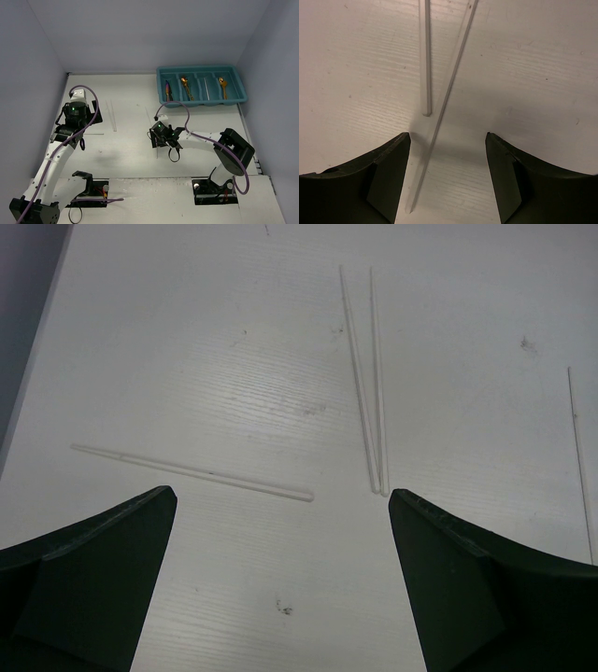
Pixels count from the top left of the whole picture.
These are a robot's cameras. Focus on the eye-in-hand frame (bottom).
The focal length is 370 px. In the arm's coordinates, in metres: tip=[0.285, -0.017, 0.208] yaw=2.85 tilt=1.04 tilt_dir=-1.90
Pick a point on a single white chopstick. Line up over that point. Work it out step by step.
Single white chopstick: at (192, 472)
Going straight down, the gripper lands at: (276, 504)
Offset right in the picture ≈ -0.079 m
Offset up in the picture ≈ 0.030 m
Picture right, in the arm's axes = (cos(yaw), sin(yaw)) = (cos(2.85), sin(2.85)) = (-0.958, 0.287)
Picture up, in the arm's axes = (-sin(yaw), cos(yaw)) = (-0.287, -0.958)
Move = offset right × picture right + offset up × picture up = -0.079 × (-0.958, 0.287) + 0.030 × (-0.287, -0.958) = (0.067, -0.051) m
New position = tip + move = (0.285, -0.017) + (0.067, -0.051) = (0.352, -0.068) m
Distance to move = √(0.067² + (-0.051)²) = 0.084 m
Lined up before moving (within 0.02 m)? 0.084 ≥ 0.02, so no
